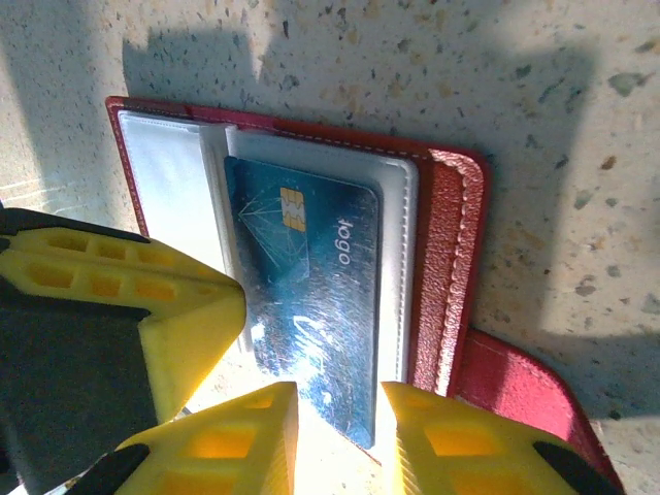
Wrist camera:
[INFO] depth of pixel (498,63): 7 centimeters
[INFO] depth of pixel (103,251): 12 centimeters
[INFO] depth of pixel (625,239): 7 centimeters
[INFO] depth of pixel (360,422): 12 centimeters
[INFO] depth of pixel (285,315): 13 centimeters
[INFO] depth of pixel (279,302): 13 centimeters
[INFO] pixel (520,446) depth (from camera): 6 centimeters
